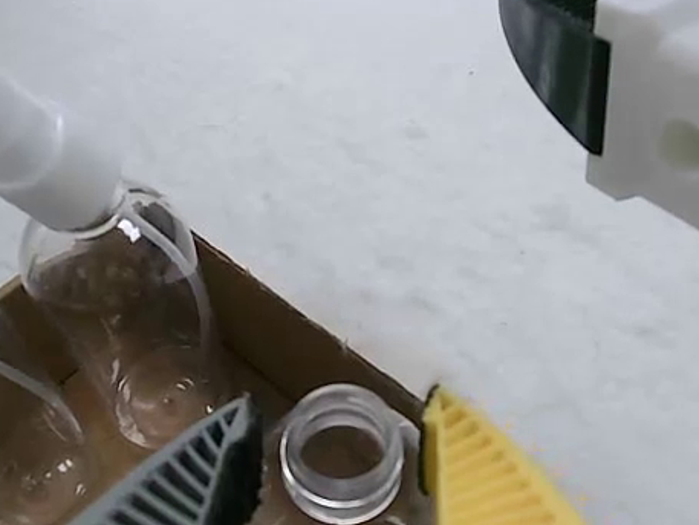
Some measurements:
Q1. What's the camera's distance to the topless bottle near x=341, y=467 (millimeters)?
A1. 127 millimeters.

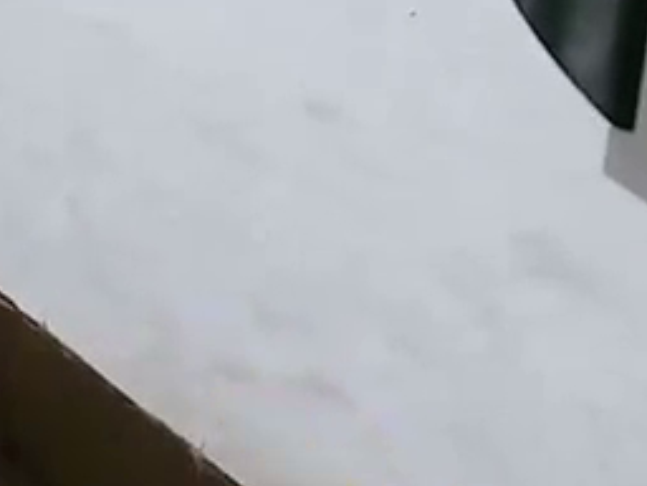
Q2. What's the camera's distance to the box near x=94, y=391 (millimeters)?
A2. 197 millimeters.

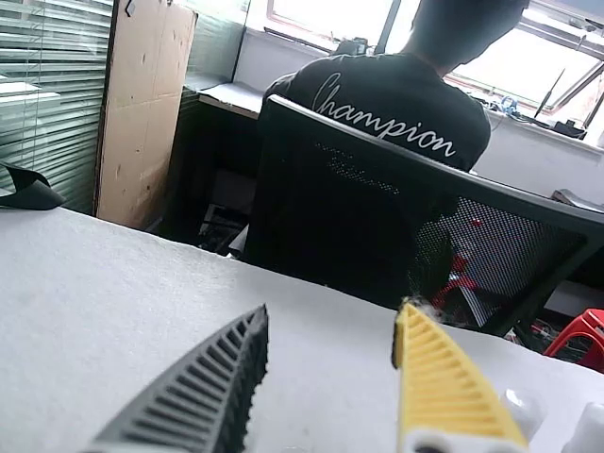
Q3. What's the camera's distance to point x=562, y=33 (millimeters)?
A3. 2234 millimeters.

